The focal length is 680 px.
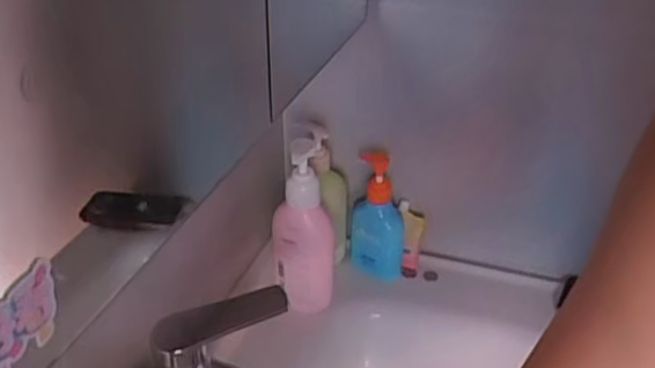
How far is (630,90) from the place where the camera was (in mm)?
783

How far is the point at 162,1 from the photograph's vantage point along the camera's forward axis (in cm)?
92.2

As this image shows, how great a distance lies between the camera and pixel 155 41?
39.70 inches

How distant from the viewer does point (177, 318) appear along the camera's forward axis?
555 mm

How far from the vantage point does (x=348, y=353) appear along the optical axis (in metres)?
0.85

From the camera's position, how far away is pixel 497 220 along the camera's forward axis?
87.4cm

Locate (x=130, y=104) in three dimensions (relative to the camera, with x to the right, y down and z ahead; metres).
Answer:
(-0.337, -0.136, 1.159)

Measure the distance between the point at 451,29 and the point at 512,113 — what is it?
0.13 m

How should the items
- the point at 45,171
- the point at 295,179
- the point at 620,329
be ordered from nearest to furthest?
the point at 620,329, the point at 295,179, the point at 45,171

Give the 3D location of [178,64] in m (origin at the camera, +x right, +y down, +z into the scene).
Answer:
(-0.240, -0.194, 1.094)

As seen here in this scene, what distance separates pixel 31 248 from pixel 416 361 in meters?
0.88

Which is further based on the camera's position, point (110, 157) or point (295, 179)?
point (110, 157)

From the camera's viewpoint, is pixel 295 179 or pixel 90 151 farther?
pixel 90 151

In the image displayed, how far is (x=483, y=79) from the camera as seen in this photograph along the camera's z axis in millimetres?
799

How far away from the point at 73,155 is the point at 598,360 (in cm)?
113.2

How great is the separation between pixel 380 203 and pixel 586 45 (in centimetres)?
31.5

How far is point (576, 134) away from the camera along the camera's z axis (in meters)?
0.82

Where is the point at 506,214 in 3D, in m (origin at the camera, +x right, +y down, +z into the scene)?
(0.229, 0.039, 0.869)

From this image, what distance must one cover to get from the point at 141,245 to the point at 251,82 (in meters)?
0.41

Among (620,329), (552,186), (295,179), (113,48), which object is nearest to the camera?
(620,329)

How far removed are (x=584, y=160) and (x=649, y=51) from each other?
0.15m

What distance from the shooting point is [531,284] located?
902mm

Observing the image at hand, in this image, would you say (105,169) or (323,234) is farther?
(105,169)
